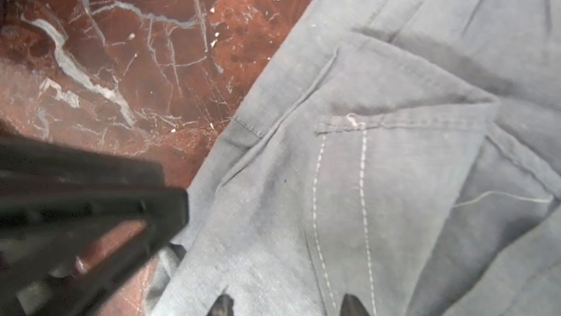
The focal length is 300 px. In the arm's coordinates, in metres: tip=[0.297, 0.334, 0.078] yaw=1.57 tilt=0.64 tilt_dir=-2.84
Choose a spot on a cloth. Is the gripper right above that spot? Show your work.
Cloth: at (495, 54)
Going straight down, the gripper lands at: (301, 269)
Offset right in the image ≈ 0.090 m
Offset up in the image ≈ 0.091 m
Image right, in the arm's axes = (cos(yaw), sin(yaw)) = (cos(1.57), sin(1.57)) = (0.001, 1.000)
Image up, in the arm's axes = (-sin(yaw), cos(yaw)) = (-1.000, 0.001)
Move = offset right × image right + offset up × image up = 0.090 × (0.001, 1.000) + 0.091 × (-1.000, 0.001) = (-0.091, 0.090) m
Goal = tip + move = (0.297, 0.334) + (-0.091, 0.090) = (0.206, 0.424) m
Length of the move = √((-0.091)² + 0.090²) = 0.128 m
Lined up (within 0.02 m)? 0.128 ≥ 0.02, so no
